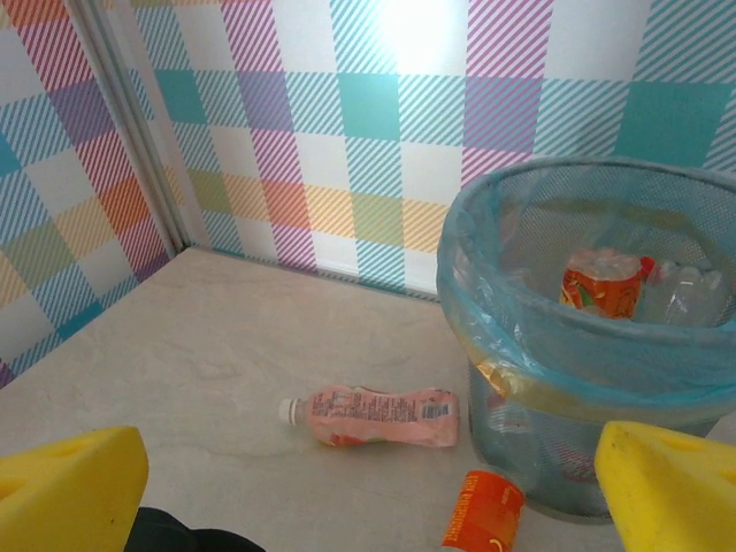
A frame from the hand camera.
Q: Is there a pale bottle in view?
A: Yep.
Q: Next: the spot at pixel (697, 98) or the spot at pixel (630, 466), which is closer to the camera?
A: The spot at pixel (630, 466).
Q: Find the pink bottle. Give the pixel, then the depth in cm. (Use "none" if it's out of view.)
A: (373, 416), 50.1 centimeters
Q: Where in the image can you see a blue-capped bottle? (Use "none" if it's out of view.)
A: none
Q: What is the depth value of the orange bottle at (483, 514)? (Use "none" if it's out of view.)
A: 40.4 centimeters.
